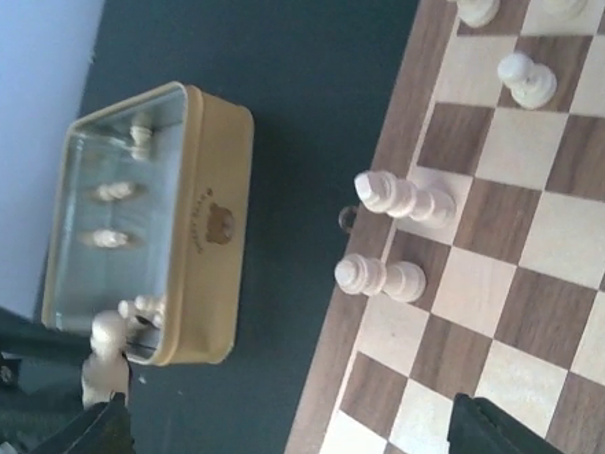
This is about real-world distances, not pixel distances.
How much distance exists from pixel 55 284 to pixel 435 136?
0.35 meters

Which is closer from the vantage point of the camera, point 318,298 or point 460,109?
point 460,109

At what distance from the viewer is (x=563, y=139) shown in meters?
0.21

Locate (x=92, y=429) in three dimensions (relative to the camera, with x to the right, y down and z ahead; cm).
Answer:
(-3.1, 3.0, 7.6)

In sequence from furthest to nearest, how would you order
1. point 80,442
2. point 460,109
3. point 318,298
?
point 318,298, point 460,109, point 80,442

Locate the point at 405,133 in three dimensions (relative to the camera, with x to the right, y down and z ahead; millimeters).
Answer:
(49, -44, 260)

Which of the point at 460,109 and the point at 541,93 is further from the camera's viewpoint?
the point at 460,109

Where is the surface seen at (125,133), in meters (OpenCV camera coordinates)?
(-0.155, -0.082, 0.466)

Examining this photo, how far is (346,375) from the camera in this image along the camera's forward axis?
0.854 ft

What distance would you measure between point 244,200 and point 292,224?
0.155 ft

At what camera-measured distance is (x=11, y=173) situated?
626mm

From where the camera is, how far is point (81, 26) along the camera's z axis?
650 mm

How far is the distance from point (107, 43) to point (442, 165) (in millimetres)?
454

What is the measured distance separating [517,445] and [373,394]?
18.3cm

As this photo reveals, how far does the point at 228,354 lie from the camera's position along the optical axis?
0.36 m

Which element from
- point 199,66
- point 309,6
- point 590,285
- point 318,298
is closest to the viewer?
point 590,285

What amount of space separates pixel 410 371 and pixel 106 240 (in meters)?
0.32

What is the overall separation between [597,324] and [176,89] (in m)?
0.28

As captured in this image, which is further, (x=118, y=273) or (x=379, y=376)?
(x=118, y=273)

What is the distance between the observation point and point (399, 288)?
0.23 meters

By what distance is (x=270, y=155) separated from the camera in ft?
1.18

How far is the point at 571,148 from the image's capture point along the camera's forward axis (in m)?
0.21

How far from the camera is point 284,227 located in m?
0.34
